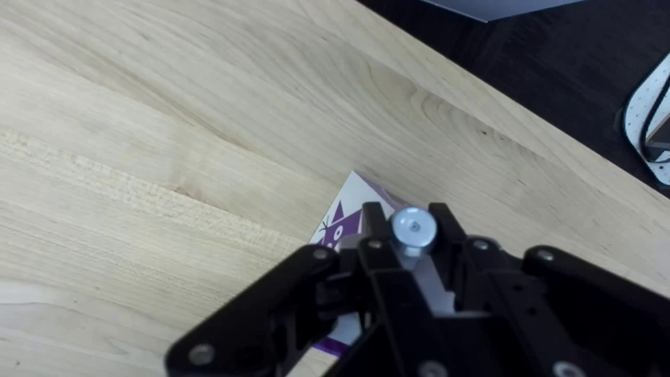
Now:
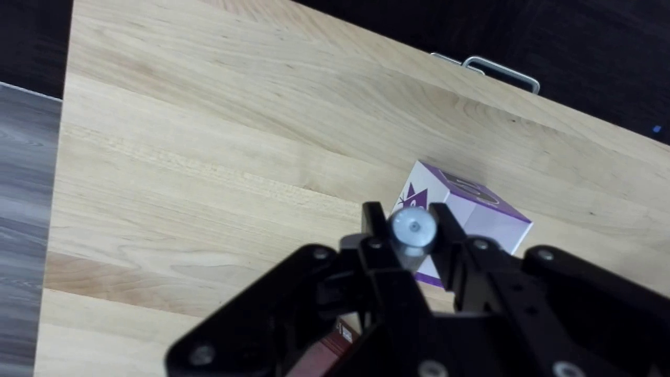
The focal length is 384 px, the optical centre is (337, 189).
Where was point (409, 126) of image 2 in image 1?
[344, 120]
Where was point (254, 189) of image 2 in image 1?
[93, 184]
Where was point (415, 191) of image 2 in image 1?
[344, 214]
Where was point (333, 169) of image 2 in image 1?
[226, 168]
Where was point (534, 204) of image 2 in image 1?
hidden
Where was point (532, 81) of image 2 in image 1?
hidden
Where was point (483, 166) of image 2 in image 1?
[440, 191]
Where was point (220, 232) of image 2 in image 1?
[26, 248]
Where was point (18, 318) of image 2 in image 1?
out of view
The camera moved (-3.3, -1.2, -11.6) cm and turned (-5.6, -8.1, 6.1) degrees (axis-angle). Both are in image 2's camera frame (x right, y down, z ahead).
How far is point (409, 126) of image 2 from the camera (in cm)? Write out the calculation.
In image 1: (344, 120)
Lens distortion: small
With the camera's turn undone = (344, 120) rotated by (5.6, 8.1, -6.1) degrees = (390, 76)
Disparity in y = 76 - 126 = -50 px
Pixels from centre = 76 - 189 = -113 px
Depth = (focal length × move down - pixels from centre × move ahead) / disparity = (384 × (-1.2) - (-113) × (-11.6)) / (-50) = (-460.8 - 1310.8) / (-50) = -1771.6 / (-50) = 35.4 cm
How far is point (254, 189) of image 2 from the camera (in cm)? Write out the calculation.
In image 1: (93, 184)
Lens distortion: small
With the camera's turn undone = (93, 184) rotated by (5.6, 8.1, -6.1) degrees = (162, 170)
Disparity in x = 162 - 254 = -92 px
Pixels from centre = 162 - 337 = -175 px
Depth = (focal length × move right - pixels from centre × move ahead) / disparity = (384 × (-3.3) - (-175) × (-11.6)) / (-92) = (-1267.2 - 2030) / (-92) = -3297.2 / (-92) = 35.8 cm
